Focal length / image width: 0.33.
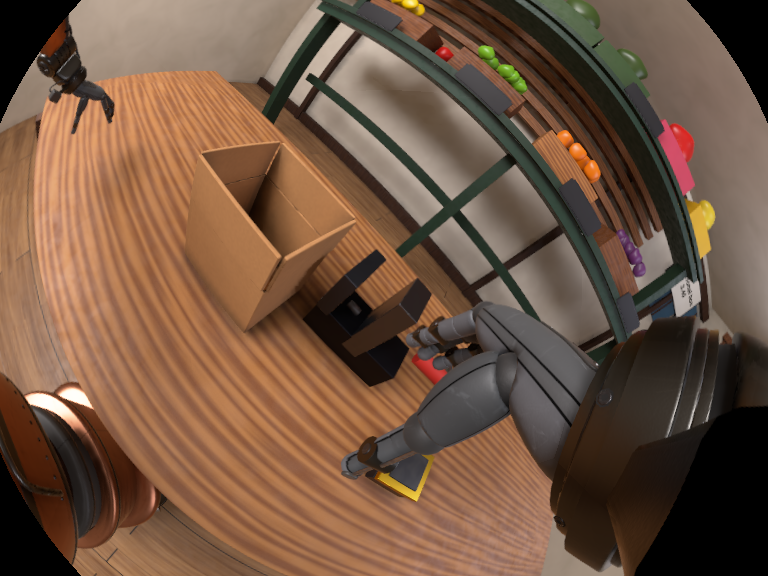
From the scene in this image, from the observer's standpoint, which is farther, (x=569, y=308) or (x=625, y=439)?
(x=569, y=308)

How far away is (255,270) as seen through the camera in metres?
0.277

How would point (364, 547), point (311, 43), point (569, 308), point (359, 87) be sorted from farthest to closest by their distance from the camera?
point (569, 308) → point (359, 87) → point (311, 43) → point (364, 547)

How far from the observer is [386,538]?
317mm

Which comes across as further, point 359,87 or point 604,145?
point 359,87

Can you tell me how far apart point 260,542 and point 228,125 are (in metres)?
1.067

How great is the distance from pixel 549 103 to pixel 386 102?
1593mm

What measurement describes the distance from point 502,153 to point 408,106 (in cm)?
103.5

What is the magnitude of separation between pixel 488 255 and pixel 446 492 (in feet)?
5.851

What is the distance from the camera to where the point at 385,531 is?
0.327 meters

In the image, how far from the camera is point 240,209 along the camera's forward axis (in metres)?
0.242

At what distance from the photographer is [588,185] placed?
3.379ft

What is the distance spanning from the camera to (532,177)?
1160 mm

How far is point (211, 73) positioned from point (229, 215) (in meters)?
1.218

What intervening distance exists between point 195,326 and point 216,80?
115.6 cm

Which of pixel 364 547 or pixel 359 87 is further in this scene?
pixel 359 87

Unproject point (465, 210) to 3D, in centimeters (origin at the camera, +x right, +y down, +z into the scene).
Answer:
(82.5, -78.5, 237.8)

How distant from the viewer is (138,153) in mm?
348

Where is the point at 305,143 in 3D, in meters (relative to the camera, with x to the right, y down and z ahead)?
(-0.838, -1.542, 2.294)

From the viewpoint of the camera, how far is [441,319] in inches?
5.79

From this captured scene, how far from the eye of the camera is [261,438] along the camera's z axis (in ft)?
1.037

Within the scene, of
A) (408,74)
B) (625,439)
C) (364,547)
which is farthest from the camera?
(408,74)

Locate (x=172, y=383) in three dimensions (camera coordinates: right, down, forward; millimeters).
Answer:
(-319, 144, 265)
